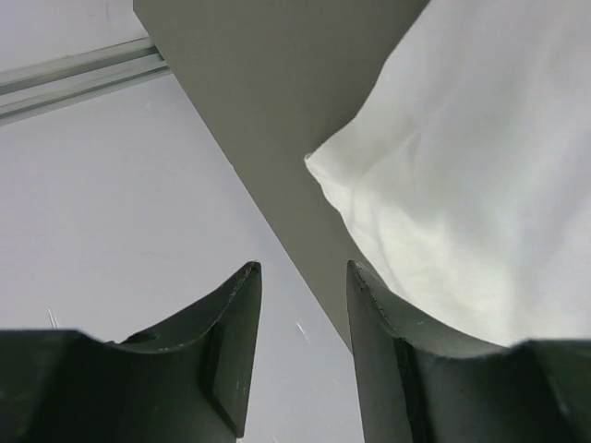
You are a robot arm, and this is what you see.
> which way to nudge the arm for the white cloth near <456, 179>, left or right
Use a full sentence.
Compared with the jaws, the white cloth near <456, 179> is off to the right.
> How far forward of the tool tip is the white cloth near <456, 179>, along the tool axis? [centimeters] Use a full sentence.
The approach-axis offset between the TCP and the white cloth near <456, 179> is 3.0 cm.
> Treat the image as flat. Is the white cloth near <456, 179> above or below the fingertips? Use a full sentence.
The white cloth near <456, 179> appears above the fingertips in the image.
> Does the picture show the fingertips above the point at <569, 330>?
Yes.
